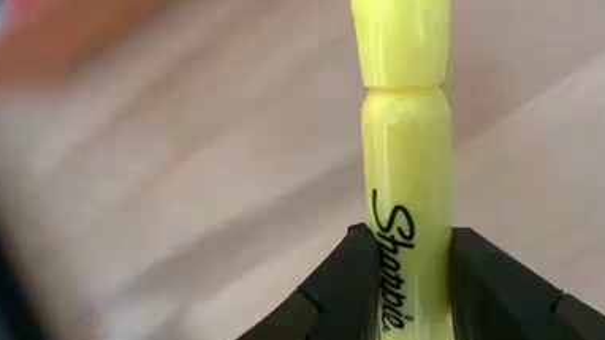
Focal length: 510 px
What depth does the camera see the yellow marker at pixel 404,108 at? Around 0.084 metres.
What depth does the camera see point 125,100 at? Around 0.190 metres.
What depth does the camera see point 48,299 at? Around 0.208 metres.
